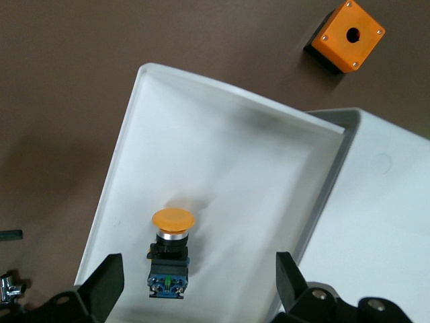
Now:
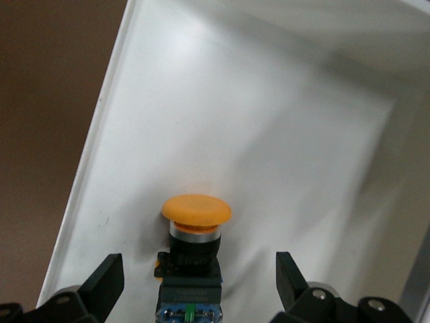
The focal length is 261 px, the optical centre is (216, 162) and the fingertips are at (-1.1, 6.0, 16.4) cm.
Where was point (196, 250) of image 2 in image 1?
[171, 244]
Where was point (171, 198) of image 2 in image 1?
[158, 211]
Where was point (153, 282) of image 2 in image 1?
[147, 262]
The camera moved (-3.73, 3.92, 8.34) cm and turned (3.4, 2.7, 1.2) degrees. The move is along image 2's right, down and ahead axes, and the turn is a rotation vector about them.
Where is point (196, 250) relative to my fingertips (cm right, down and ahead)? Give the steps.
Match in image 1: (171, 244)
Lens distortion: small
With the camera's turn undone = (171, 244) rotated by (-3.4, -2.7, -1.2) degrees = (159, 263)
Parallax in x = 159 - 196 = -37 px
Pixels from centre = 159 - 216 = -57 px
Depth = (focal length × move right - pixels from centre × move ahead) / parallax = (261 × (-3.73) - (-57) × 8.34) / (-37) = (-973.53 - (-475.38)) / (-37) = -498.15 / (-37) = 13.5 cm
Right of the camera = (x - centre x) × depth / focal length = (196 - 216) × 13.5 / 261 = -1.0 cm
Down from the camera = (y - centre y) × depth / focal length = (250 - 162) × 13.5 / 261 = 4.6 cm
Offset = (right, down, depth) - fingertips = (-1.0, 4.6, 13.5) - (-1.1, 6.0, 16.4) = (0.1, -1.4, -2.9) cm
Between the fingers? maybe
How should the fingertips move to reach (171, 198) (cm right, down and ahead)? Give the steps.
Match in image 1: (158, 211)
Lens distortion: small
With the camera's turn undone = (158, 211) rotated by (-3.4, -2.7, -1.2) degrees = (145, 229)
Parallax in y = 229 - 198 = 31 px
Pixels from centre = 229 - 162 = 67 px
Depth = (focal length × move down - pixels from centre × move ahead) / parallax = (261 × 3.92 - 67 × 8.34) / 31 = (1023.12 - 558.78) / 31 = 464.34 / 31 = 15.0 cm
Right of the camera = (x - centre x) × depth / focal length = (171 - 216) × 15.0 / 261 = -2.6 cm
Down from the camera = (y - centre y) × depth / focal length = (198 - 162) × 15.0 / 261 = 2.1 cm
Offset = (right, down, depth) - fingertips = (-2.6, 2.1, 15.0) - (-1.1, 6.0, 16.4) = (-1.5, -3.9, -1.4) cm
Between the fingers? no
